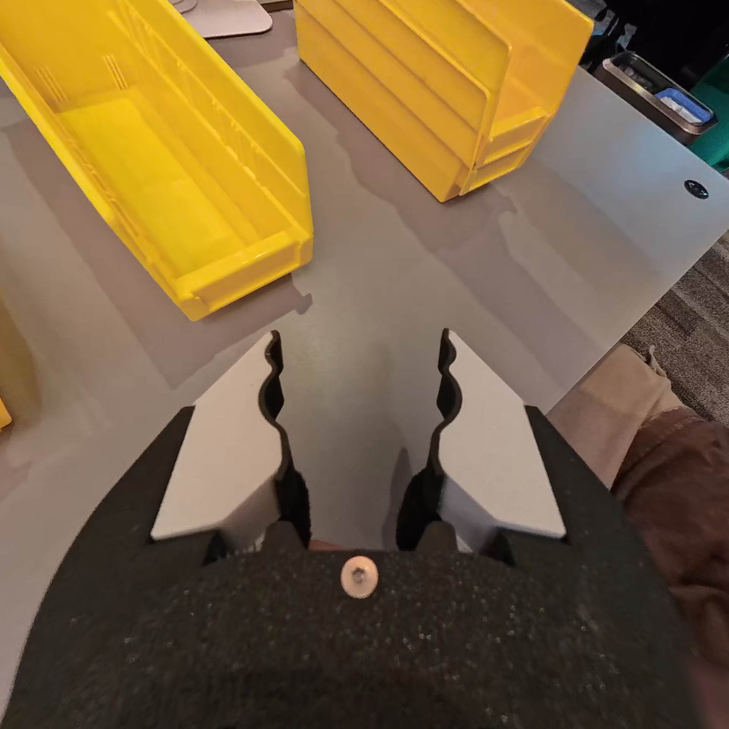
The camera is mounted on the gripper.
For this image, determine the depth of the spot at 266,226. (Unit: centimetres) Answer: 24.5 cm
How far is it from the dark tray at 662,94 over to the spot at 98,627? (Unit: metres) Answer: 1.800 m
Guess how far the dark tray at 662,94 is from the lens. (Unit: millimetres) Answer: 1078 mm
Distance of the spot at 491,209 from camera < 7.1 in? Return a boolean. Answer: false
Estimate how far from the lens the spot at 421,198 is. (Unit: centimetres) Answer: 31.7 cm
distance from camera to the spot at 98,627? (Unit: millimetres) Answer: 47 mm
